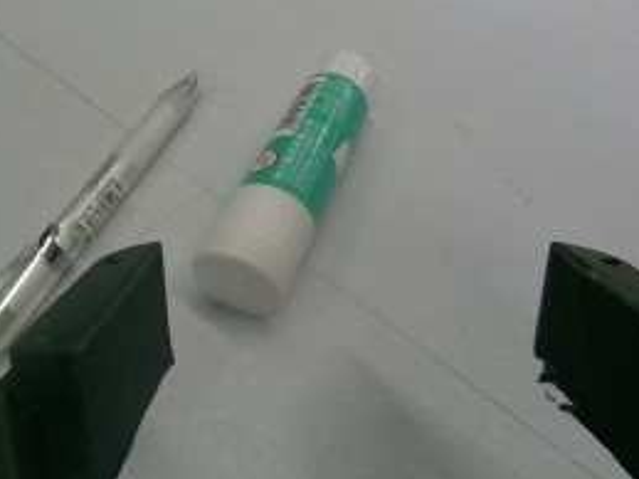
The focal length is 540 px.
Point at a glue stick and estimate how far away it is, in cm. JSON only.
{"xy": [250, 258], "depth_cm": 13.4}
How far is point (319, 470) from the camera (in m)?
0.127
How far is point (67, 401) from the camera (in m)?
0.064
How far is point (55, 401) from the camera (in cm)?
6.4
